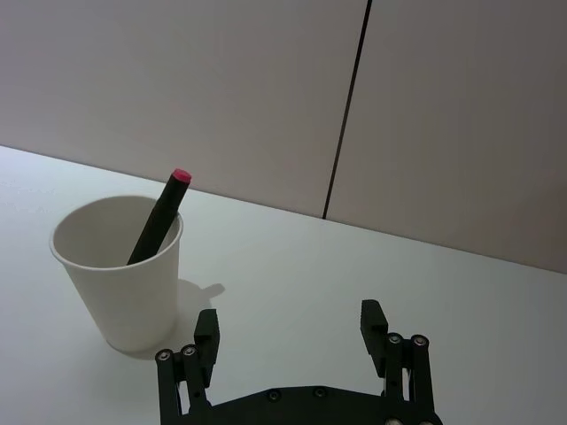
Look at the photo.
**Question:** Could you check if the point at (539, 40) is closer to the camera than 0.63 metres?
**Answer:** yep

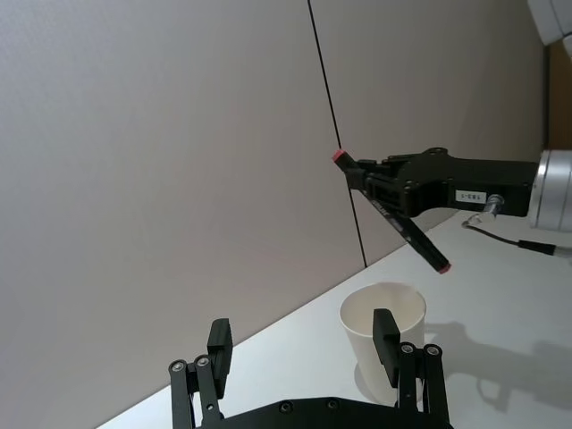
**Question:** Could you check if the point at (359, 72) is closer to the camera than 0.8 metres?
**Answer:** yep

